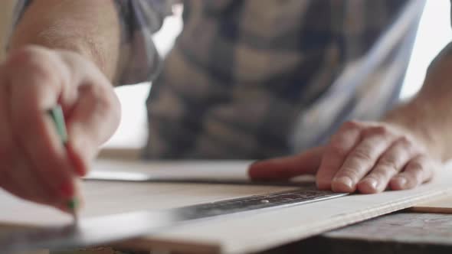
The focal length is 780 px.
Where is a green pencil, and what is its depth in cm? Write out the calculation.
Pixel: (63, 137)
Opposite edges: (55, 106), (75, 221)
Size in pixels = √((75 - 55)² + (221 - 106)²) = 117 px
Actual size ≈ 8.5 cm
Distance = focal length × actual size / size in pixels = 780 × 8.5 / 117 = 56.7 cm
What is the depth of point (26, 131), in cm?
57.3
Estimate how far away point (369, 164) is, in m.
0.814
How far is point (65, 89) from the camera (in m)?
0.619
